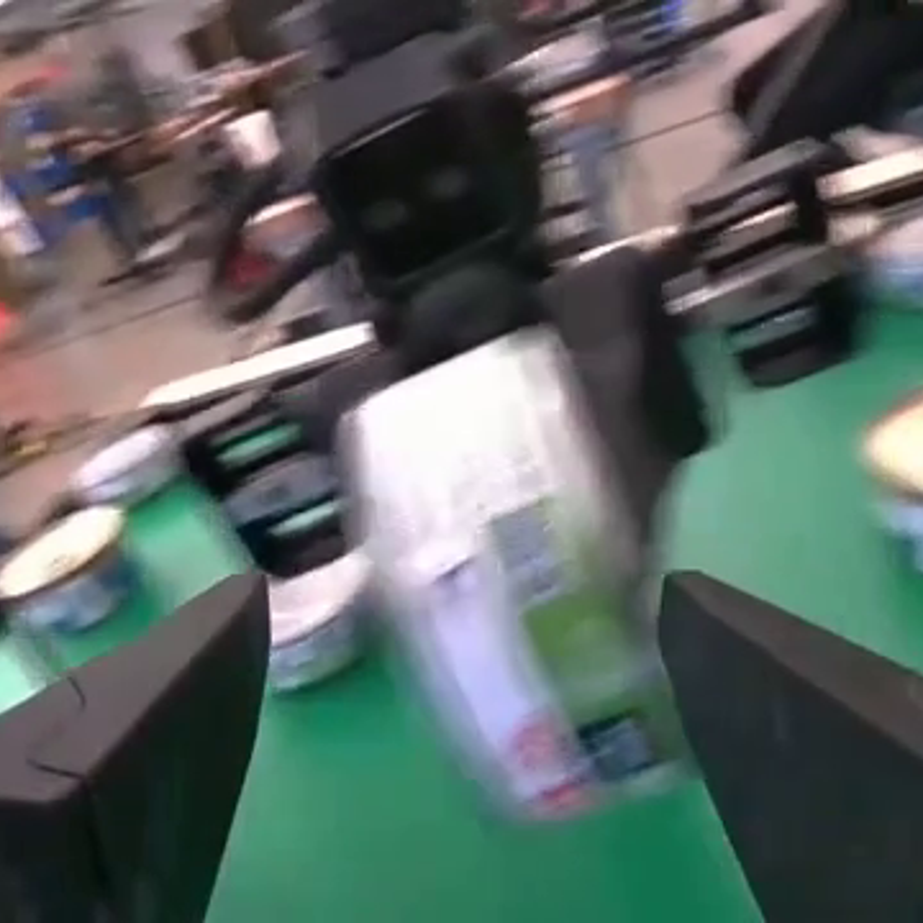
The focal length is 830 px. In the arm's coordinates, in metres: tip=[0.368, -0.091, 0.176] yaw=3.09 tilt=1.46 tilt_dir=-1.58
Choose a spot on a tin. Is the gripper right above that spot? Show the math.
Tin: pixel (511, 590)
Where the gripper would land: (508, 688)
Gap right in the image ≈ 0.005 m
Gap up in the image ≈ 0.006 m
Image right, in the arm's axes = (cos(yaw), sin(yaw)) = (cos(3.09), sin(3.09)) = (-0.999, 0.052)
Image up, in the arm's axes = (-sin(yaw), cos(yaw)) = (-0.052, -0.999)
Move = gap right × image right + gap up × image up = 0.005 × (-0.999, 0.052) + 0.006 × (-0.052, -0.999) = (-0.005, -0.006) m
Target = tip + move = (0.368, -0.091) + (-0.005, -0.006) = (0.363, -0.097) m
Length of the move = √((-0.005)² + (-0.006)²) = 0.008 m
Lined up (within 0.02 m)? 0.008 < 0.02, so yes
